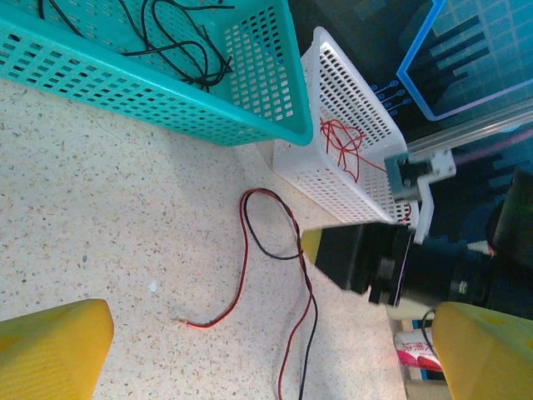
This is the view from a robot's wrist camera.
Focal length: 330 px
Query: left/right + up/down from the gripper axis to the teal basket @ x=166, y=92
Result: left: 7.5 cm, up: 3.7 cm
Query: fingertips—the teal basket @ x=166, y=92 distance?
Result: 18.8 cm
